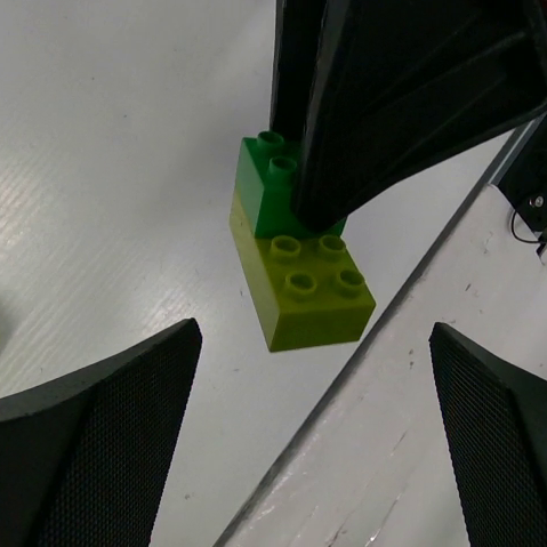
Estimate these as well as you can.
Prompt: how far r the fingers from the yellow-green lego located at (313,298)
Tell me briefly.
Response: The yellow-green lego located at (313,298) is located 0.021 meters from the end effector's fingertips.

